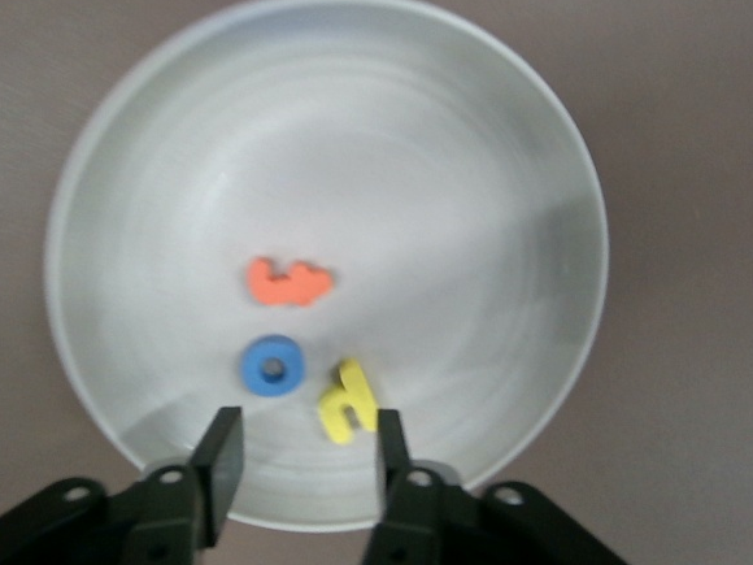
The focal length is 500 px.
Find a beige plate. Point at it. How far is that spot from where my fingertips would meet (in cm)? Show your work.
Where the fingertips would meet: at (311, 438), depth ≈ 16.4 cm
Beige plate: at (316, 111), depth ≈ 18.1 cm
Forward = object depth - fingertip depth = 18.1 - 16.4 = 1.7 cm
Right of the fingertips ≈ 0.1 cm
Down from the fingertips ≈ -11.2 cm
Straight-line distance = √(forward² + right² + down²) = √(1.7² + 0.1² + (-11.2)²) = 11.3 cm
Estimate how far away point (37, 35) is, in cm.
16.9
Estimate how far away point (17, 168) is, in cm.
17.8
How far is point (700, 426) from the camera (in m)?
0.241
